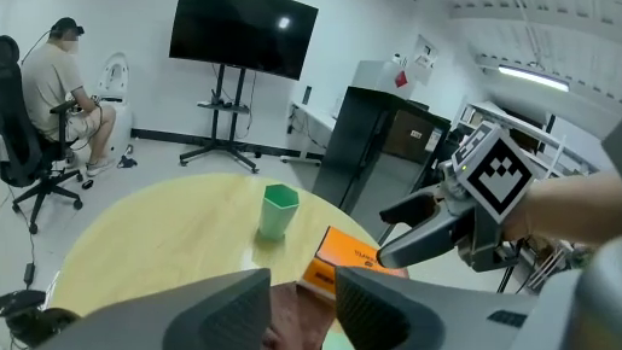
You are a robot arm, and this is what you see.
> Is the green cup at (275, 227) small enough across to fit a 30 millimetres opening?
No.
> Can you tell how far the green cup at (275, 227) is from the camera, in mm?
Approx. 366 millimetres.
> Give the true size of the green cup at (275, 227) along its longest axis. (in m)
Approx. 0.123 metres.
